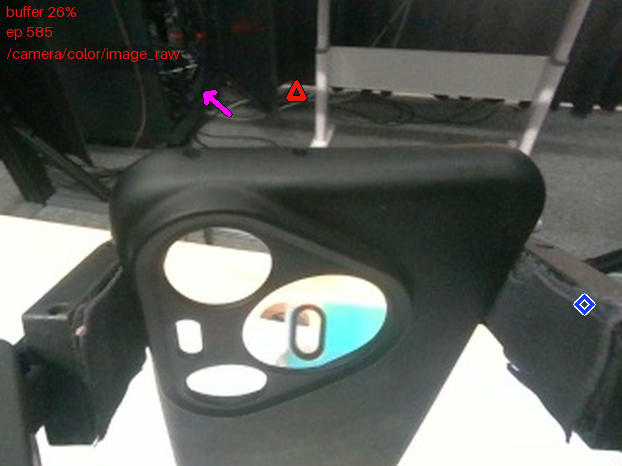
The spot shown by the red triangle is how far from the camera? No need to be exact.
2.1 metres
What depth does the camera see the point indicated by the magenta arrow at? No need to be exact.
1.9 metres
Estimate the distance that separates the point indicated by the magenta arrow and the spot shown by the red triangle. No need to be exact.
0.5 metres
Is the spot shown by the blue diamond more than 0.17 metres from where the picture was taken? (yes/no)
no
